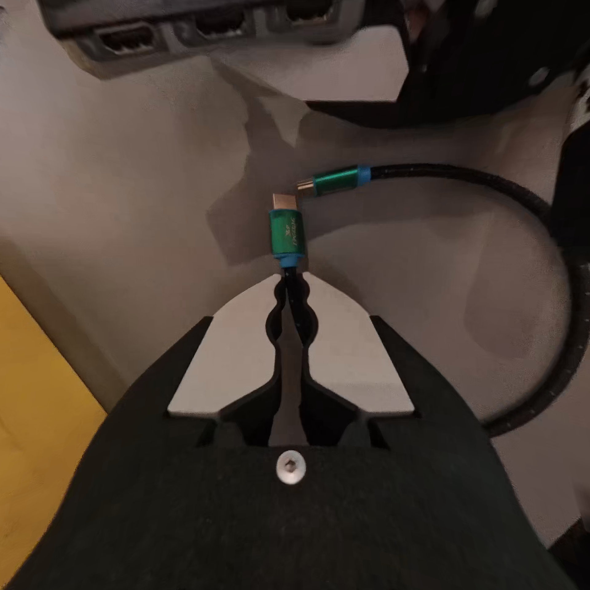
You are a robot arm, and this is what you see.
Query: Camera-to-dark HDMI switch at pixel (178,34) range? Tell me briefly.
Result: Its depth is about 0.071 m.
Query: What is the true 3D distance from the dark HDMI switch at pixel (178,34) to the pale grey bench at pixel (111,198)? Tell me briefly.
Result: It comes to 0.147 m.
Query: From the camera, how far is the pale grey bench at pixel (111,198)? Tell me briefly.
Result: 0.179 m, roughly.
